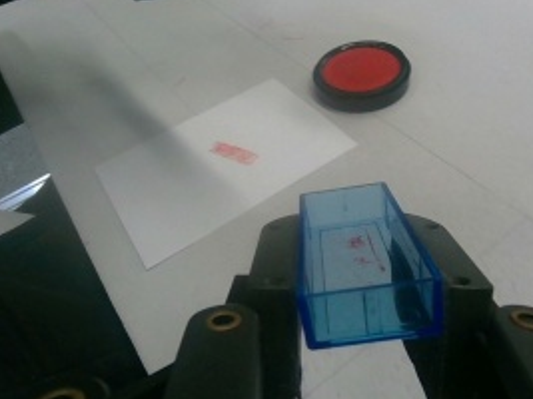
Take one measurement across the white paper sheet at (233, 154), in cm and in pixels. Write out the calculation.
Real size ≈ 14.6 cm
Opposite edges: (121, 219), (311, 110)
Size in the image = √((311 - 121)² + (219 - 110)²) = 219 px
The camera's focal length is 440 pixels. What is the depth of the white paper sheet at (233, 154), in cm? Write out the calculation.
Depth = focal length · real size / size in the image = 440 · 14.6 / 219 = 29.3 cm
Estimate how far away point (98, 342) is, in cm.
22.6
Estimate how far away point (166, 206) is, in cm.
26.8
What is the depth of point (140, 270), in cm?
24.1
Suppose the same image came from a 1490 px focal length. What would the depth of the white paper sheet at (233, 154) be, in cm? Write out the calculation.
Depth = focal length · real size / size in the image = 1490 · 14.6 / 219 = 99.3 cm
